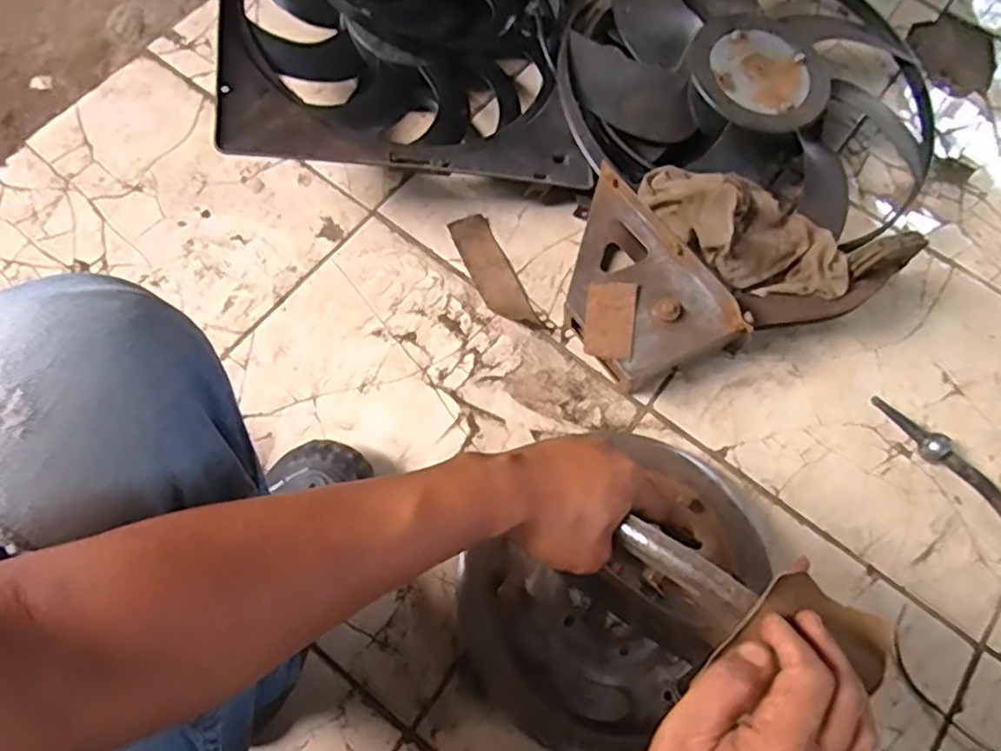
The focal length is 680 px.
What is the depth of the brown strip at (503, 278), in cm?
81.7
